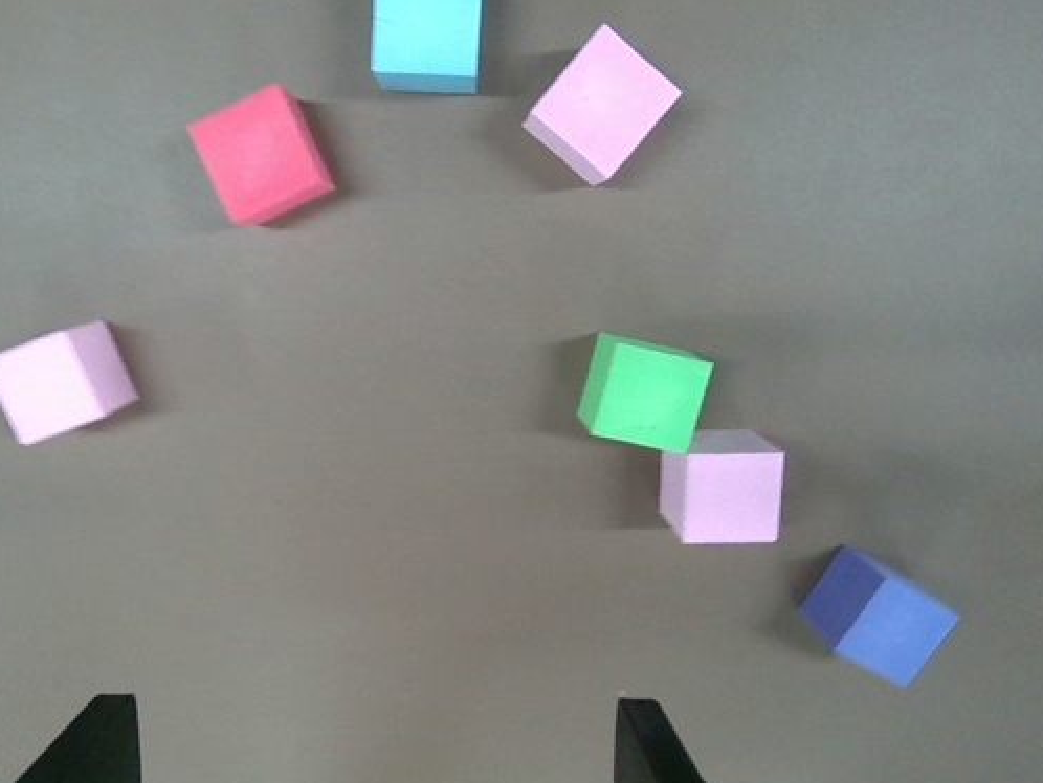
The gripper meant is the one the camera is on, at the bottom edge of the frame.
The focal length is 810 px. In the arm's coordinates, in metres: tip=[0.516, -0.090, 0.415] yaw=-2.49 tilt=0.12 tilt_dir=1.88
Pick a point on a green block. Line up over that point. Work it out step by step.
Green block: at (641, 398)
Spot straight below the gripper: (436, 407)
Offset right in the picture ≈ 0.130 m
Offset up in the picture ≈ 0.014 m
Picture right, in the arm's axes = (cos(yaw), sin(yaw)) = (cos(-2.49), sin(-2.49)) = (-0.795, -0.606)
Picture up, in the arm's axes = (-sin(yaw), cos(yaw)) = (0.606, -0.795)
Move = offset right × picture right + offset up × picture up = 0.130 × (-0.795, -0.606) + 0.014 × (0.606, -0.795) = (-0.095, -0.090) m
Target = tip + move = (0.516, -0.090) + (-0.095, -0.090) = (0.421, -0.180) m
Distance to move = √((-0.095)² + (-0.090)²) = 0.131 m
Already lined up (within 0.02 m)? 0.131 ≥ 0.02, so no
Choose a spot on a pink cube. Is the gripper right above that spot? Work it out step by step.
Pink cube: at (55, 382)
Spot straight below the gripper: (436, 407)
Offset right in the picture ≈ -0.242 m
Offset up in the picture ≈ 0.031 m
Picture right, in the arm's axes = (cos(yaw), sin(yaw)) = (cos(-2.49), sin(-2.49)) = (-0.795, -0.606)
Picture up, in the arm's axes = (-sin(yaw), cos(yaw)) = (0.606, -0.795)
Move = offset right × picture right + offset up × picture up = -0.242 × (-0.795, -0.606) + 0.031 × (0.606, -0.795) = (0.211, 0.122) m
Target = tip + move = (0.516, -0.090) + (0.211, 0.122) = (0.727, 0.032) m
Distance to move = √(0.211² + 0.122²) = 0.244 m
Lined up (within 0.02 m)? 0.244 ≥ 0.02, so no
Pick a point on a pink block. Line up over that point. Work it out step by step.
Pink block: at (604, 103)
Spot straight below the gripper: (436, 407)
Offset right in the picture ≈ 0.103 m
Offset up in the picture ≈ 0.188 m
Picture right, in the arm's axes = (cos(yaw), sin(yaw)) = (cos(-2.49), sin(-2.49)) = (-0.795, -0.606)
Picture up, in the arm's axes = (-sin(yaw), cos(yaw)) = (0.606, -0.795)
Move = offset right × picture right + offset up × picture up = 0.103 × (-0.795, -0.606) + 0.188 × (0.606, -0.795) = (0.032, -0.212) m
Target = tip + move = (0.516, -0.090) + (0.032, -0.212) = (0.548, -0.302) m
Distance to move = √(0.032² + (-0.212)²) = 0.214 m
Already lined up (within 0.02 m)? 0.214 ≥ 0.02, so no
